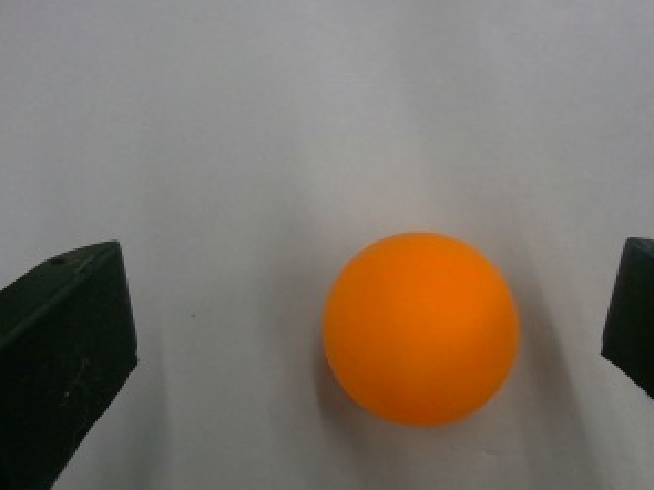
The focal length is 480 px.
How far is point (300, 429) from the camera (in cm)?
11.9
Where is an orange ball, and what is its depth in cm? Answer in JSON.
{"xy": [422, 313], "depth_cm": 8.9}
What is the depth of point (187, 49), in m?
0.15
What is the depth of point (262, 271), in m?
0.13
